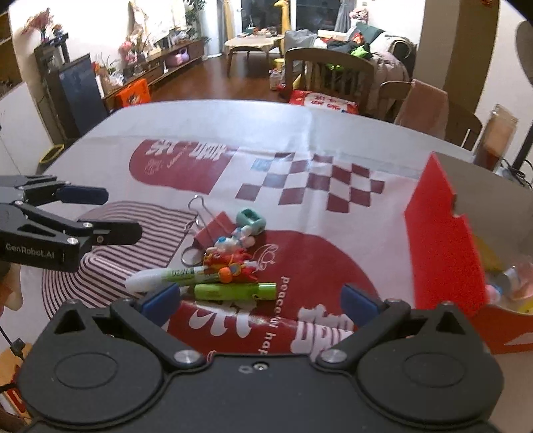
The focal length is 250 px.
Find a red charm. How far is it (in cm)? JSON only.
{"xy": [230, 262], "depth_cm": 23.8}
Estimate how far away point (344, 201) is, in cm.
32.1
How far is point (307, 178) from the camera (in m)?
0.339
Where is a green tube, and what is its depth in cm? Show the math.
Position in the image: (235, 291)
Opposite edges: (193, 293), (276, 292)
Apparent size = sqrt((276 - 193)**2 + (293 - 292)**2) = 83 px
Real size ~ 8.0 cm
Depth = focal length * real size / apparent size = 250 * 8.0 / 83 = 24.1 cm
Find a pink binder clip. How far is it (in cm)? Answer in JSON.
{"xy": [210, 229], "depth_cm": 27.3}
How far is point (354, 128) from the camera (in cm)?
46.1
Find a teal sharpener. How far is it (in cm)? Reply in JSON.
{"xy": [252, 220], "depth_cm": 28.9}
